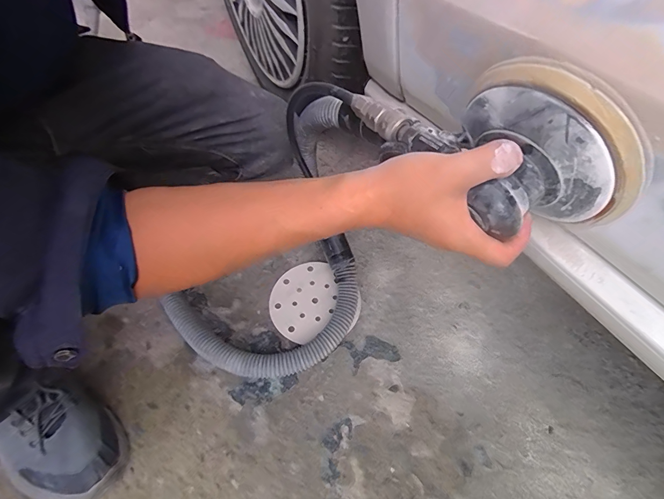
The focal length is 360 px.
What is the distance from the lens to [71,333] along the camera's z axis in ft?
0.73

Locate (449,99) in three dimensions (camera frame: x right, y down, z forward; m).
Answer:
(0.121, -0.154, 0.368)

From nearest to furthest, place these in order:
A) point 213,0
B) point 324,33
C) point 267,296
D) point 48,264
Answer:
point 48,264 → point 324,33 → point 267,296 → point 213,0

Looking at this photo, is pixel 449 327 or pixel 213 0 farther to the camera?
pixel 213 0

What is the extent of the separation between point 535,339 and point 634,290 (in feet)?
0.94

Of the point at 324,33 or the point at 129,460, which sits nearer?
the point at 129,460

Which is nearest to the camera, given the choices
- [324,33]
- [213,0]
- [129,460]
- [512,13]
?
[512,13]

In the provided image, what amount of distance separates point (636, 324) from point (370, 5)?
0.41m

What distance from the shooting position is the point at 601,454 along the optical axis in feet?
1.50

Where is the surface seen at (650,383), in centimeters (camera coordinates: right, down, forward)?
(45.0, 18.9, 50.6)

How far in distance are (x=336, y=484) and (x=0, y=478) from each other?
422 millimetres

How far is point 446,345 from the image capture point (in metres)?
0.55

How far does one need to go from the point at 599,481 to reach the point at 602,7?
514 millimetres

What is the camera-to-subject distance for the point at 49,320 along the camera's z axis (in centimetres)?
21.6

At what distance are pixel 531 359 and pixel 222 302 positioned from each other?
48.9cm

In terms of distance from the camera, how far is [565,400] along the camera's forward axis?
1.637 ft

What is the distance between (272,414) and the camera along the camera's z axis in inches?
19.56

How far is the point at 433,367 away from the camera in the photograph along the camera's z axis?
0.53 metres

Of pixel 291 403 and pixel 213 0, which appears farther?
pixel 213 0

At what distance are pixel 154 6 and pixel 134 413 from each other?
120.7 centimetres

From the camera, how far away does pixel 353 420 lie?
491 mm

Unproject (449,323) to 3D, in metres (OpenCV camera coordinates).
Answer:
(0.188, 0.119, 0.574)

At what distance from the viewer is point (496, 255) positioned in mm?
272
